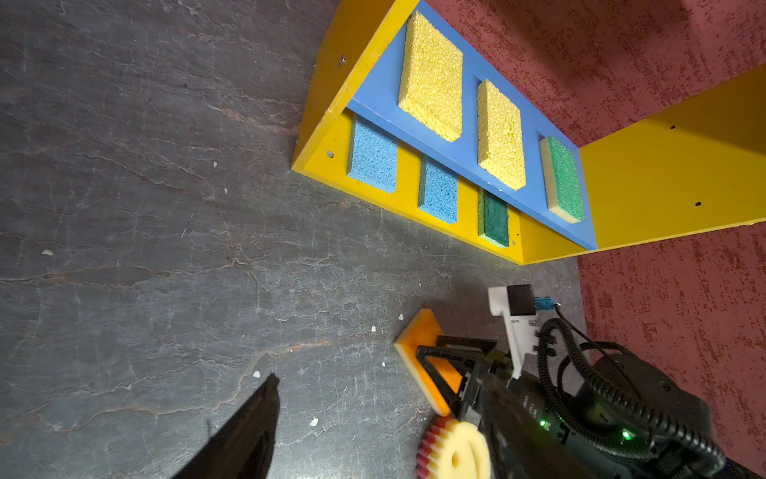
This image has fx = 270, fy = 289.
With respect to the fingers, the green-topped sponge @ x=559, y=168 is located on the right.
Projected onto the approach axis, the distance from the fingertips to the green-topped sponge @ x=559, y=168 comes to 34 cm.
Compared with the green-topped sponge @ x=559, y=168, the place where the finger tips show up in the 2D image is lower.
